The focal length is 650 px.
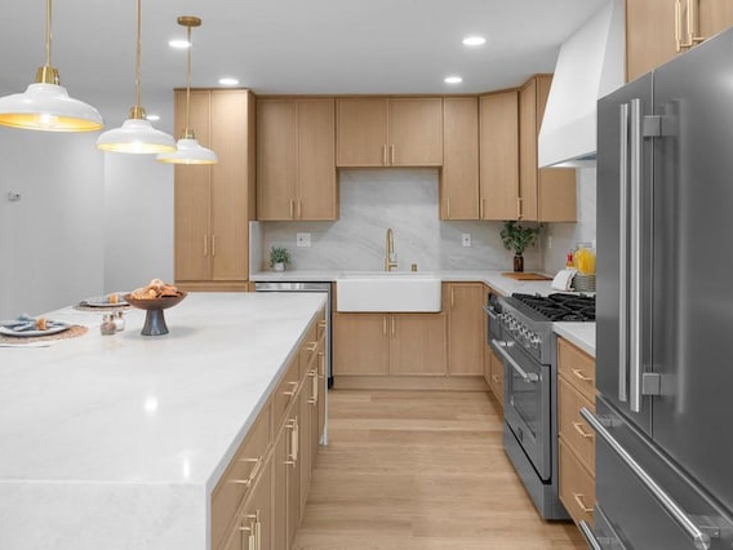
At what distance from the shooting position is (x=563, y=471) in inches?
105

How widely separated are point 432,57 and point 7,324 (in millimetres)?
2953

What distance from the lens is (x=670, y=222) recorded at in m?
1.38

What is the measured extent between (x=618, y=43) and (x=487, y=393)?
2.83m

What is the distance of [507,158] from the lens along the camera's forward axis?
5.01 m

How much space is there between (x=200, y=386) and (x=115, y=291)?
6417mm

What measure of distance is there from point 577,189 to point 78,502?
13.8 ft

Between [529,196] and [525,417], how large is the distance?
7.13 feet

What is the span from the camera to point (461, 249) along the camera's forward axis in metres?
5.61

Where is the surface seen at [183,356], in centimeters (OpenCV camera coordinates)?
(-55, 25, 196)

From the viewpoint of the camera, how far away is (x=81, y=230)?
6.50m

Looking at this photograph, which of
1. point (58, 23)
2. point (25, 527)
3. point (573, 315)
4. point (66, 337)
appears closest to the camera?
point (25, 527)

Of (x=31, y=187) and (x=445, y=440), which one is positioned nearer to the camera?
(x=445, y=440)

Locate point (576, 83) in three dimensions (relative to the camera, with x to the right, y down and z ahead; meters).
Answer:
(1.05, -0.96, 3.25)

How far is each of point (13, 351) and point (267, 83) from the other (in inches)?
127

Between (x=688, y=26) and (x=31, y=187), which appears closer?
(x=688, y=26)

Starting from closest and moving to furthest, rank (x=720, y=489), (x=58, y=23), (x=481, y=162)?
(x=720, y=489) < (x=58, y=23) < (x=481, y=162)

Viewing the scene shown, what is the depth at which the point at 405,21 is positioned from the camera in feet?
11.4

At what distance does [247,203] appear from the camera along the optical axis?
495 cm

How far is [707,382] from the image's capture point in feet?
4.01

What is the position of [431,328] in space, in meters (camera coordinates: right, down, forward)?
(0.50, 0.41, 5.00)

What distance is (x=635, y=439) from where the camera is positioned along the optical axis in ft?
5.23

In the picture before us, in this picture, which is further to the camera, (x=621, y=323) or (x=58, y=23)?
(x=58, y=23)
